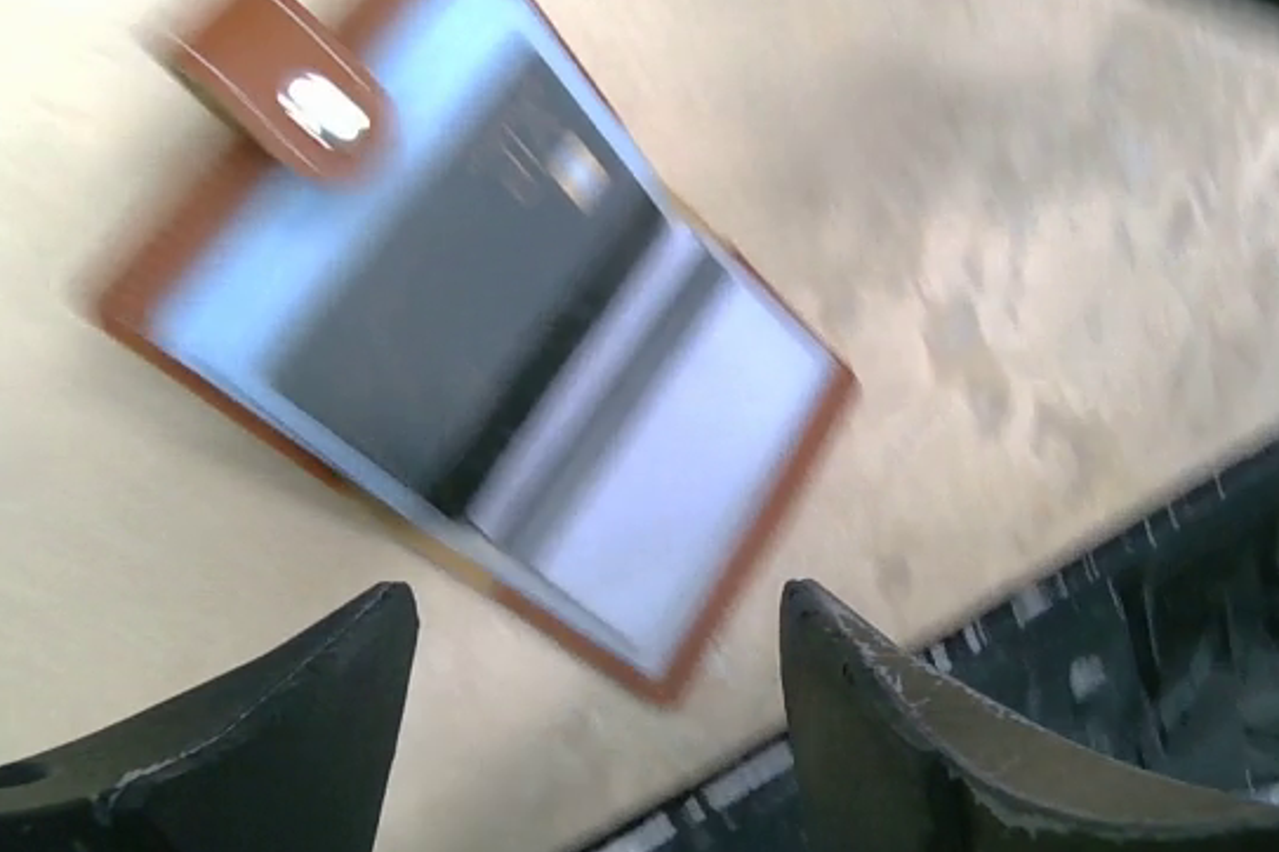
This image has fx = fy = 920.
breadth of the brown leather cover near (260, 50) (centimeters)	2
